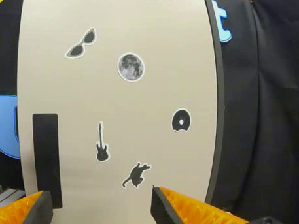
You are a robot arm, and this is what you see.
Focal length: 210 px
The distance between the lens and point [254, 81] is 1.148 m.
Between point [218, 98] and point [252, 191], the one that lies farther from the camera is point [252, 191].
The depth at point [211, 77] is 0.415 m.
Relative to the camera, point [199, 84] sits at a depth of 0.395 m.
Between point [265, 123] and point [12, 198], the one that comes first in depth is point [12, 198].
The real-world distance between point [254, 81] and point [252, 191] is approximately 0.738 m.
